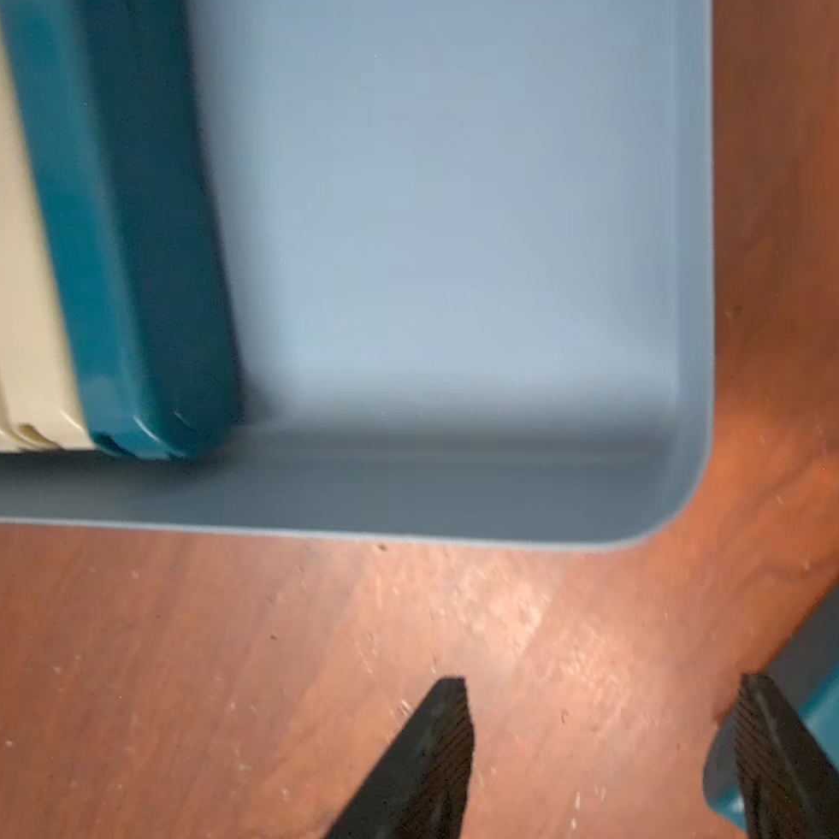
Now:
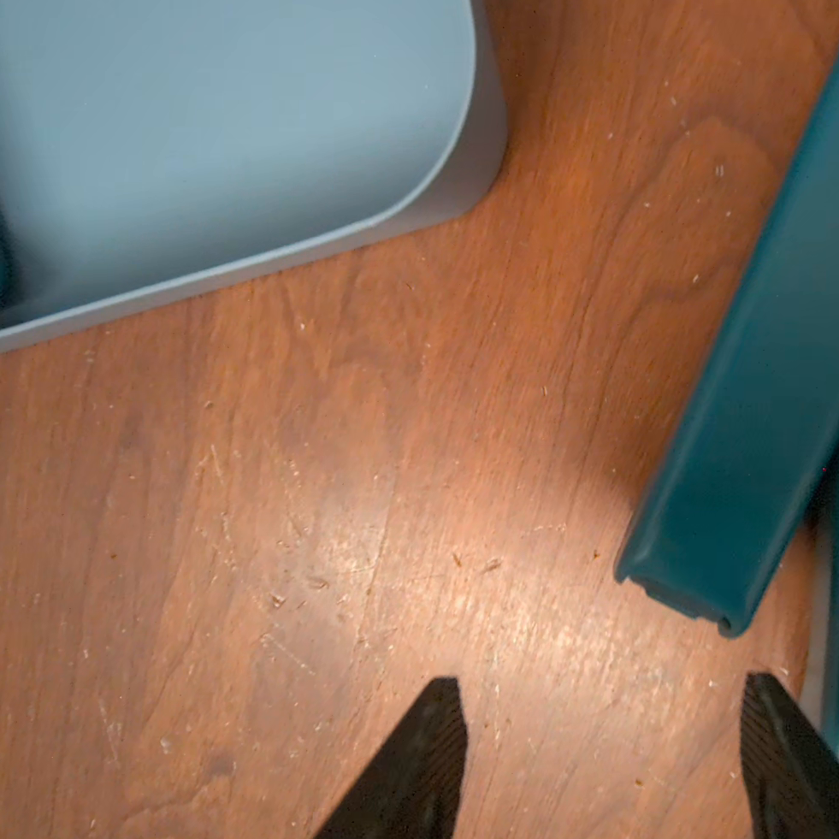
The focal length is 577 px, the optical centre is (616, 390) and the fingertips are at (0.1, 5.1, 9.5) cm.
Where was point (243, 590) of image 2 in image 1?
[378, 694]
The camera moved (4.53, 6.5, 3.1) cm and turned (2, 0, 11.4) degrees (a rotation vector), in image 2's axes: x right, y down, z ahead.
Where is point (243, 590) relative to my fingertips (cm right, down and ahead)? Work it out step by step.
Match in image 1: (378, 694)
Lens distortion: small
Corrected for the turn = (378, 694) rotated by (-2, 0, -11.4) degrees = (441, 762)
Parallax in x = 441 − 243 = 198 px
Pixels from centre = 441 − 616 = -175 px
Depth = (focal length × move right − pixels from centre × move ahead) / parallax = (577 × 4.53 − (-175) × 3.1) / 198 = (2613.81 − (-542.5)) / 198 = 3156.31 / 198 = 15.9 cm
Right of the camera ≈ -10.3 cm
Down from the camera ≈ 5.2 cm
From the fingertips = (right, down, depth) − fingertips = (-10.3, 5.2, 15.9) − (0.1, 5.1, 9.5) = (-10.4, 0.1, 6.4) cm
Between the fingers? no
